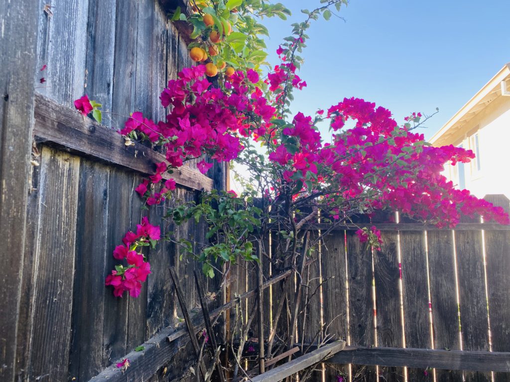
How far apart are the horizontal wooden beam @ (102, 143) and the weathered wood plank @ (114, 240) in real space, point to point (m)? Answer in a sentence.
The real-world distance between the horizontal wooden beam @ (102, 143) and the weathered wood plank @ (114, 240) is approximately 0.48 m.
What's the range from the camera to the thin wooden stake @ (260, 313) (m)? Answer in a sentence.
The scene depth at the thin wooden stake @ (260, 313) is 2.42 m.
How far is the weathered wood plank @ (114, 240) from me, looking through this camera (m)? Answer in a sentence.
The weathered wood plank @ (114, 240) has a depth from the camera of 2.00 m.
